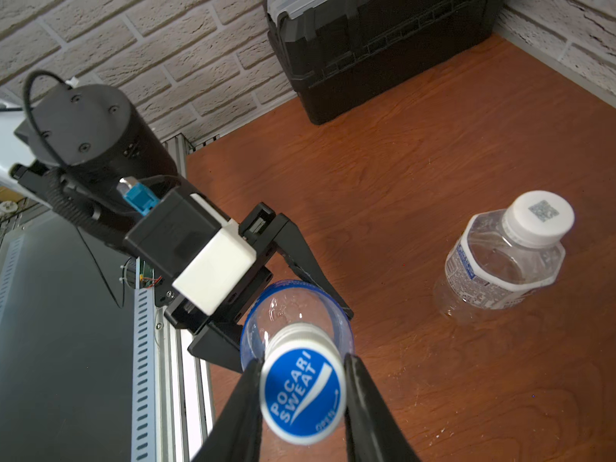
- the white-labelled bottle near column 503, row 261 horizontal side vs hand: right
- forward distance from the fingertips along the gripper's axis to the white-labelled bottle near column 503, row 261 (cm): 9.0
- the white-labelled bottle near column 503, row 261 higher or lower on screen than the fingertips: higher
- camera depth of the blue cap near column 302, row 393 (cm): 7.9
